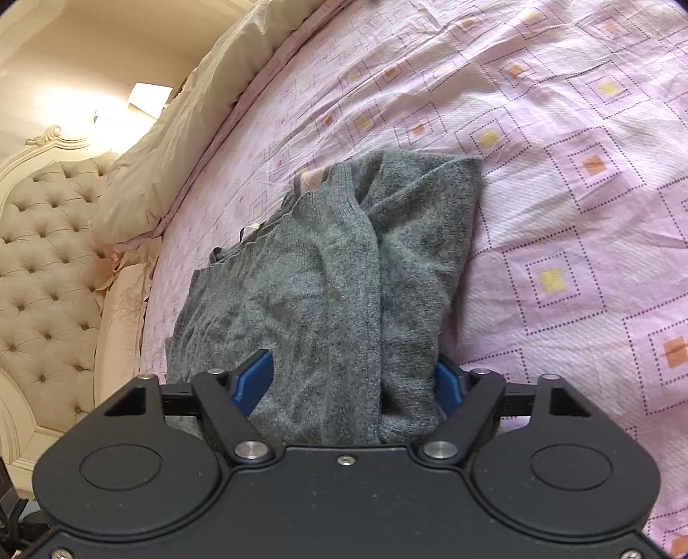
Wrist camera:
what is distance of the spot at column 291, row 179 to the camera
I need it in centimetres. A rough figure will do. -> That's 30 cm.
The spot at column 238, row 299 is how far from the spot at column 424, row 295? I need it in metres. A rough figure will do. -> roughly 0.19 m
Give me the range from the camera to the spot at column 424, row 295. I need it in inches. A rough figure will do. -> Somewhere near 5 in.
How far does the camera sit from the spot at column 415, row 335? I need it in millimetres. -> 132 mm, roughly.
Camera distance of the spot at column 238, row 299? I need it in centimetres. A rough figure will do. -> It's about 28 cm away.
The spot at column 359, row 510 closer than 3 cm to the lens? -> Nope
